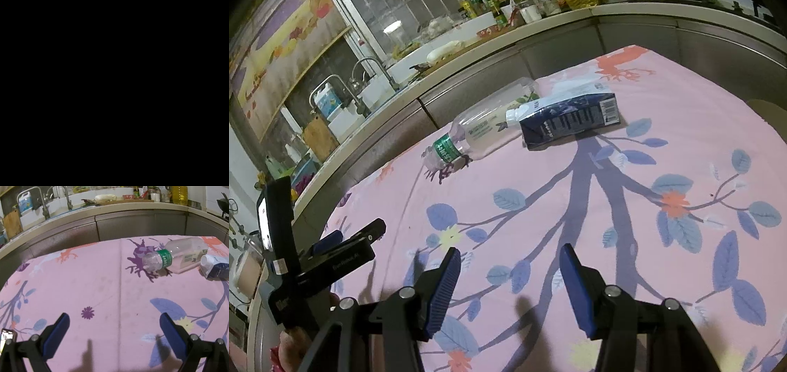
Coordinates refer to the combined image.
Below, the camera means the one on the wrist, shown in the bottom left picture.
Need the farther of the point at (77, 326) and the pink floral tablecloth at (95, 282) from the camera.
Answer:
It would be the pink floral tablecloth at (95, 282).
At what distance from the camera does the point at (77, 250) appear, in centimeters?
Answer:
About 39.0 centimeters.
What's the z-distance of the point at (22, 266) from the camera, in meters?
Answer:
Estimated at 0.393 meters.
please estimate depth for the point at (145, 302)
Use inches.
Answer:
Close to 7.3 inches.
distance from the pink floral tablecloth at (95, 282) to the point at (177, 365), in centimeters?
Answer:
Around 22.7 centimeters.
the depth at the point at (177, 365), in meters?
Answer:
The camera is 0.100 meters from the point at (177, 365).
